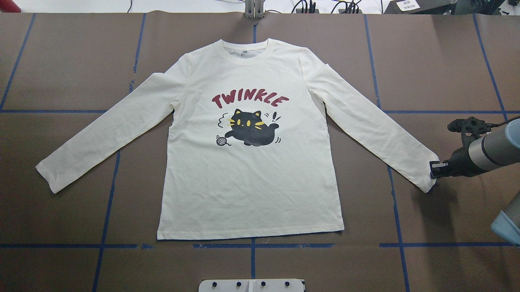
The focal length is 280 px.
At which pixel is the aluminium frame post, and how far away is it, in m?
(254, 9), 0.990 m
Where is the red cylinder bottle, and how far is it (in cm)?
(6, 6), 110.9 cm
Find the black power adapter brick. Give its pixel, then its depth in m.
(436, 7), 1.123 m
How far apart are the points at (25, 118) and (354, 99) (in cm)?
104.1
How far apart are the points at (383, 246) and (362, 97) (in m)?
0.456
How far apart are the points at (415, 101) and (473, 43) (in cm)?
35.0
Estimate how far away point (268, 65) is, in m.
0.960
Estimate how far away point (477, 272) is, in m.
0.746
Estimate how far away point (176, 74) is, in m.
0.942
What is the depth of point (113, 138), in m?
0.860
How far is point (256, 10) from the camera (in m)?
0.995
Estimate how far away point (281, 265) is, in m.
0.739
